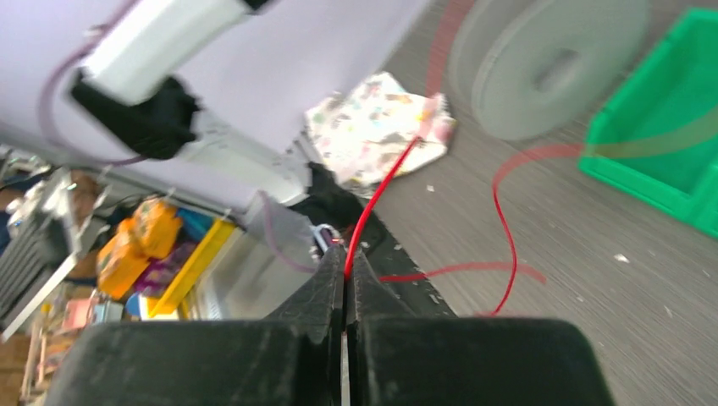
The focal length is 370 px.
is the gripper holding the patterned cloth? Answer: no, it isn't
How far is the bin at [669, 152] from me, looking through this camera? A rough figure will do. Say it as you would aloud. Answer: forty centimetres
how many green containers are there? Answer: just one
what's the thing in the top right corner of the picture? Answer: it's a bright green plastic bin.
